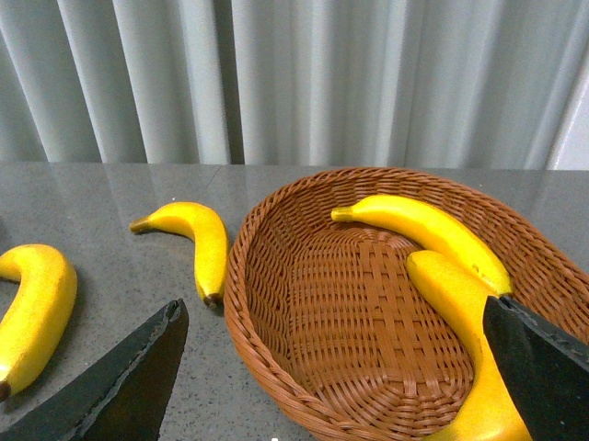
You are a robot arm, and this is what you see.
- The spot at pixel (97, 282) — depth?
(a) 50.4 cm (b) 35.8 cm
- (b) 35.8 cm
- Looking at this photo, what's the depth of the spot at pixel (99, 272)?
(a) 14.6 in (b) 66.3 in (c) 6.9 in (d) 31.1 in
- (a) 14.6 in
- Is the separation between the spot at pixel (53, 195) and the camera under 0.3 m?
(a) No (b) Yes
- (a) No
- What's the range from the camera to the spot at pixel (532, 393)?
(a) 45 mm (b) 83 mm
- (b) 83 mm
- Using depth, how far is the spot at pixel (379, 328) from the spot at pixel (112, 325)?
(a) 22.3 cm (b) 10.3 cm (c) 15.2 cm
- (a) 22.3 cm
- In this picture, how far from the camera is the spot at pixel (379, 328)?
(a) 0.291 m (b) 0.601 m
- (a) 0.291 m
